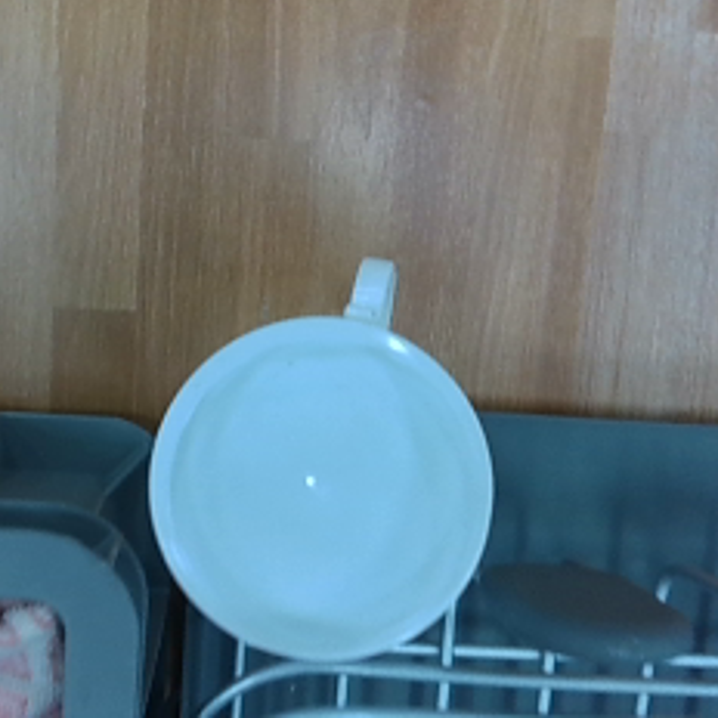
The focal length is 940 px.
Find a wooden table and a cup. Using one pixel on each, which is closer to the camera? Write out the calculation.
Wooden table: at (85, 162), depth ~ 30.3 cm
Cup: at (326, 487), depth ~ 19.1 cm
Depths: 19.1 < 30.3
Closer to the camera: cup
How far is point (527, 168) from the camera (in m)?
0.308
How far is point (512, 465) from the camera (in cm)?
30.3
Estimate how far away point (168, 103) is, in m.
0.300
